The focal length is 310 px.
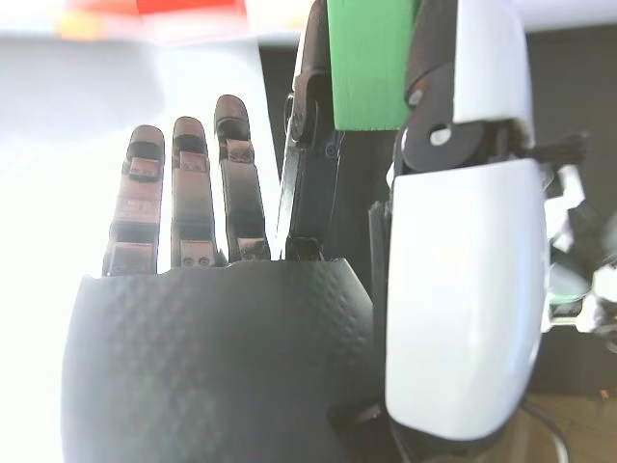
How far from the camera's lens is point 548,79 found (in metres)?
0.515

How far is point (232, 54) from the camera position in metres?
0.510

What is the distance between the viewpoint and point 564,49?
492 mm
